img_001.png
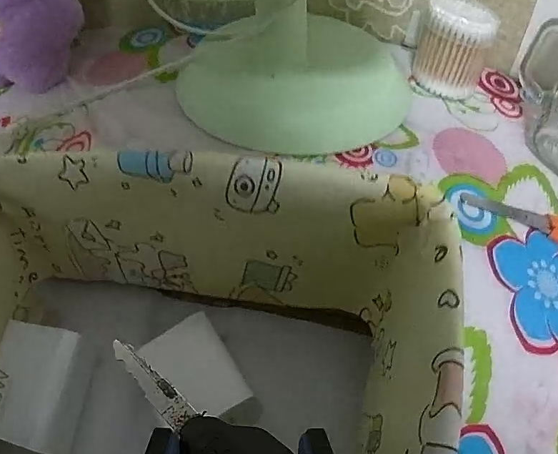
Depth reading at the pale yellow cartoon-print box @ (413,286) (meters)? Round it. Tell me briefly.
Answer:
0.14 metres.
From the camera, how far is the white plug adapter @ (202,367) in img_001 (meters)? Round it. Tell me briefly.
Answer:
Estimated at 0.16 metres.
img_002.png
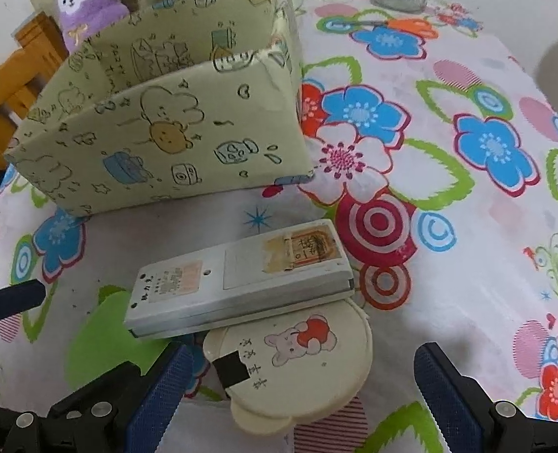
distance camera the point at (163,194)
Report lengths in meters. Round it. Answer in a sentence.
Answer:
I'd estimate 0.19 metres.
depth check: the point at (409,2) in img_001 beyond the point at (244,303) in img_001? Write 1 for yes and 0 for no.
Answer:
1
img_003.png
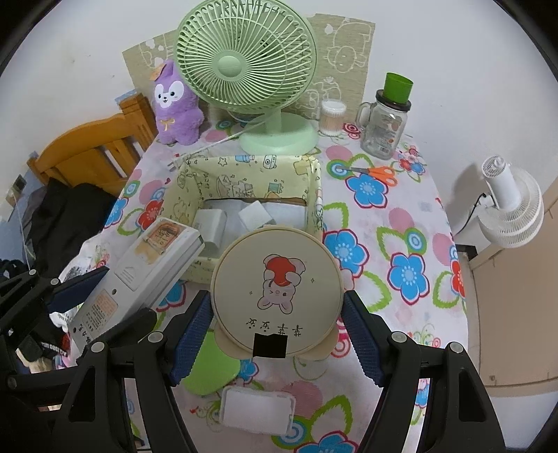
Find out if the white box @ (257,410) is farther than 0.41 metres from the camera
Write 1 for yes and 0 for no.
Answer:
0
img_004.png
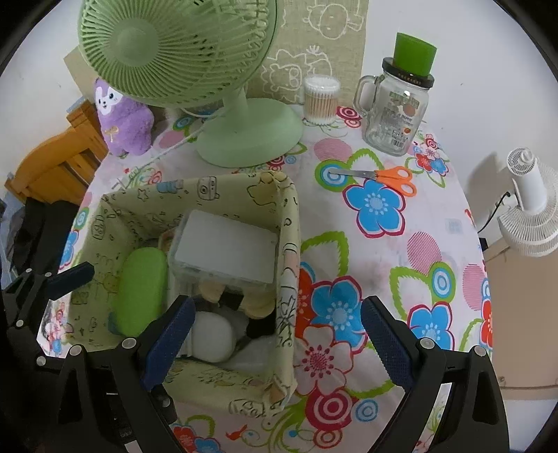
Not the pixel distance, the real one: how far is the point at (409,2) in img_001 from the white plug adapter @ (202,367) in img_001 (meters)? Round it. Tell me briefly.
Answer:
Straight line: 0.35 metres.
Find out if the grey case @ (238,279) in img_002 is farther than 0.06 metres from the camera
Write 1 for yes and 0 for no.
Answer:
1
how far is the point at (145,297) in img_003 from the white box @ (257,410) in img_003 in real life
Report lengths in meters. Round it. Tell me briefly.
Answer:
Estimated: 0.19 metres.
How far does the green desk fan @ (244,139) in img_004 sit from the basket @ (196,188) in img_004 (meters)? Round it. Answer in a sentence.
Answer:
I'd say 0.17 metres.
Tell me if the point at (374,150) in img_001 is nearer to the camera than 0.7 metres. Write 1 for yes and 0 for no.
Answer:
1
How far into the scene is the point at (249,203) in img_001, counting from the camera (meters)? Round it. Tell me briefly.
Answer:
0.15 metres.
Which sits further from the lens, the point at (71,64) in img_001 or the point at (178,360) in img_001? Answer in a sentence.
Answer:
The point at (71,64) in img_001, it's more distant.
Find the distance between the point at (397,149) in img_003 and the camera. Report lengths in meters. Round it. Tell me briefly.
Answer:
0.42 metres from the camera.
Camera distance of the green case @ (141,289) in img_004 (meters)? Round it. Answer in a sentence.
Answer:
Its depth is about 0.17 metres.
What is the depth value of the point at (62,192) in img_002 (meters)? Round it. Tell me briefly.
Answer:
Roughly 0.18 metres from the viewpoint.
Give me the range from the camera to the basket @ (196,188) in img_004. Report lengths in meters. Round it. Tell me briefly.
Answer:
Estimated at 0.15 metres.
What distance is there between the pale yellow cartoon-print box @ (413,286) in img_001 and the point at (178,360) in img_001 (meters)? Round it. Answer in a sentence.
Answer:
It comes to 0.10 metres.
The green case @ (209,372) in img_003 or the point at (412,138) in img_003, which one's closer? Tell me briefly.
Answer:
The green case @ (209,372) in img_003.
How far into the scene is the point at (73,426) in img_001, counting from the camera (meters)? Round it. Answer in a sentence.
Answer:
The camera is 0.16 metres from the point at (73,426) in img_001.
